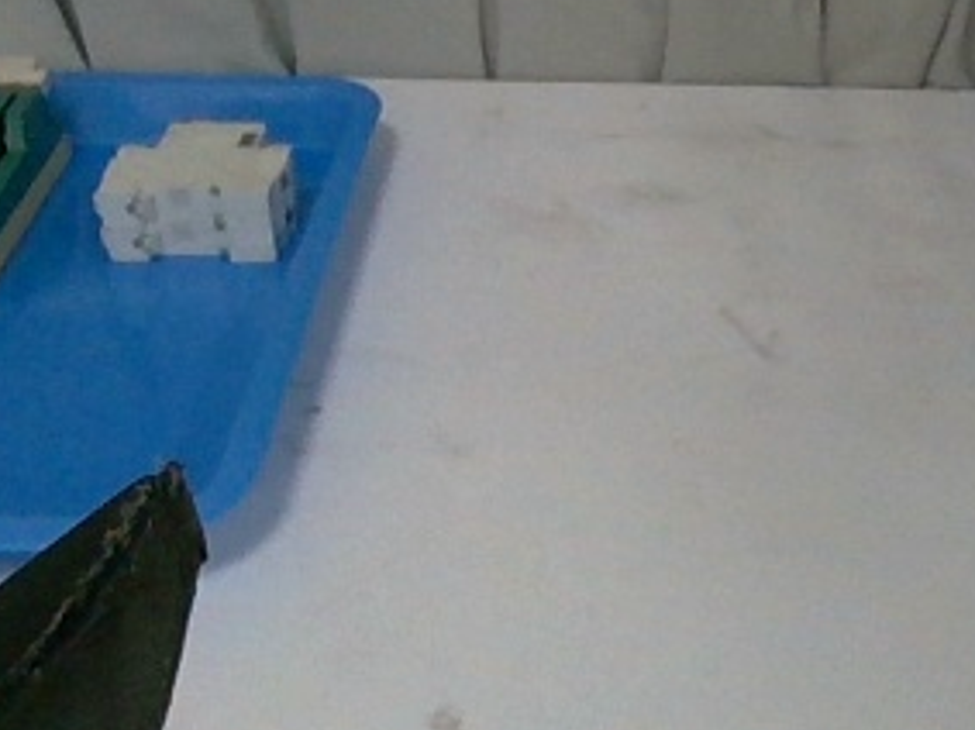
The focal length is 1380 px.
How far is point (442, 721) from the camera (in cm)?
39.7
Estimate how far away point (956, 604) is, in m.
0.44
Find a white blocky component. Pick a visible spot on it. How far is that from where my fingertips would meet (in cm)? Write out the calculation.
Where the fingertips would meet: pixel (733, 489), depth ≈ 10.2 cm
White blocky component: pixel (211, 187), depth ≈ 58.0 cm
Forward = object depth - fingertip depth = 58.0 - 10.2 = 47.8 cm
Right of the fingertips ≈ -17.8 cm
Down from the fingertips ≈ -2.6 cm
Total distance = √(forward² + right² + down²) = √(47.8² + (-17.8)² + (-2.6)²) = 51.1 cm
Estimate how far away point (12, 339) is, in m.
0.55
